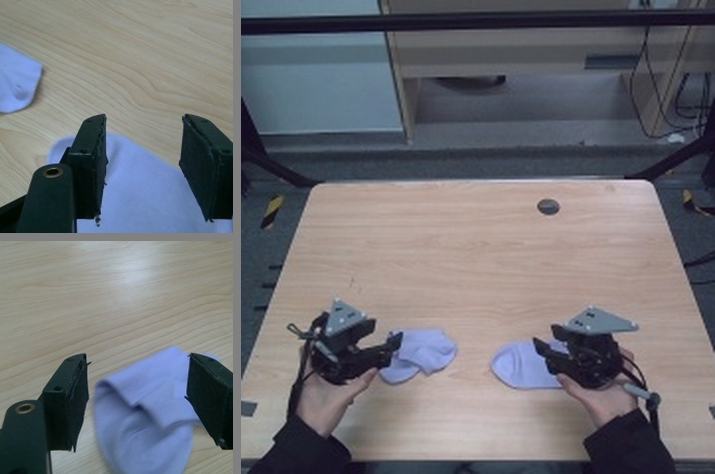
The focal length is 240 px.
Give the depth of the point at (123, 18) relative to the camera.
12 in
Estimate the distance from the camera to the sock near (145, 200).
6 in
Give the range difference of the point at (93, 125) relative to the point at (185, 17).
-8 in
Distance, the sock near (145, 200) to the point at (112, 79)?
5 in
